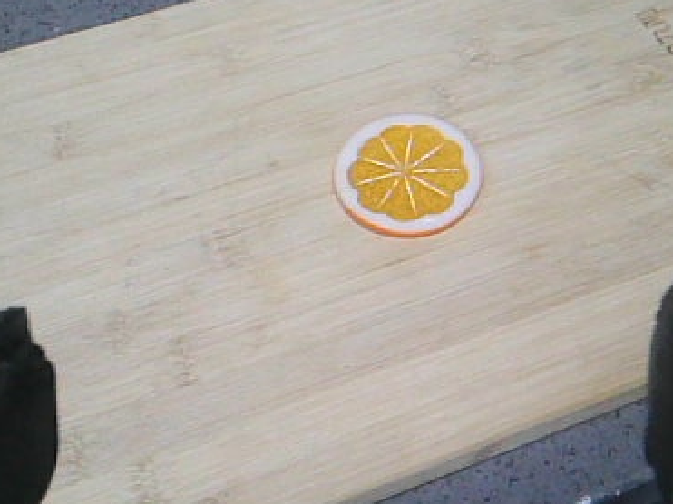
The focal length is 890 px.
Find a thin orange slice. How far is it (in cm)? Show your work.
Position in the image: (405, 176)
Edges: (334, 175), (479, 175)
Apparent size = 479 − 334 = 145 px
Actual size ≈ 5.6 cm
Depth = focal length × actual size ÷ apparent size = 890 × 5.6 ÷ 145 = 34.4 cm
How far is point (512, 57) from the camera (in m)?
0.387
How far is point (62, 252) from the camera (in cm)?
33.1
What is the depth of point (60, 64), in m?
0.390
